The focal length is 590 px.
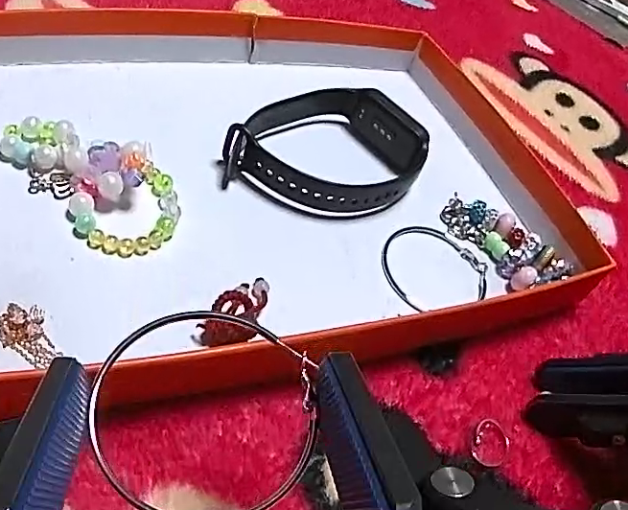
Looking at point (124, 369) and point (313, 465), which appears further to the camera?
point (313, 465)

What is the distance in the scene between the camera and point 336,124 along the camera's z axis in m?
0.297

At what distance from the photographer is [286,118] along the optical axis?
27.1cm

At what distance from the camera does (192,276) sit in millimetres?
206

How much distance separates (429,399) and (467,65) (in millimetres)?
273

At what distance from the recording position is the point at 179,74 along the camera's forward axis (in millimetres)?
284

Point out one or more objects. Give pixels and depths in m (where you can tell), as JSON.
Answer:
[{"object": "small ring", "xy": [488, 441]}, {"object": "orange tray", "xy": [222, 379], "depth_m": 0.171}, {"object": "black watch band", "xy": [323, 163]}, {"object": "large hoop earring", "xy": [203, 422]}]

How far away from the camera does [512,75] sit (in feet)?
1.340

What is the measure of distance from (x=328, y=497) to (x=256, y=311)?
0.069 m

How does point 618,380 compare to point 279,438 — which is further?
point 618,380

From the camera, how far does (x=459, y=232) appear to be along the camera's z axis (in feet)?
0.882

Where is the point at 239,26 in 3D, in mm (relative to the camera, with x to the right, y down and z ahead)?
(-37, -120, 293)

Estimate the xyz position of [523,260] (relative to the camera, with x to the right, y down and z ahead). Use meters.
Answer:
(0.098, 0.003, 0.262)

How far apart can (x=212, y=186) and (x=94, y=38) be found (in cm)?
10.3

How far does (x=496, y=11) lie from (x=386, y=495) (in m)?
0.508

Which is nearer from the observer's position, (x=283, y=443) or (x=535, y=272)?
(x=283, y=443)

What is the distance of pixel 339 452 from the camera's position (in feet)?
0.342

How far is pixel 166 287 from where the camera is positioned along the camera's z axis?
20.0 centimetres
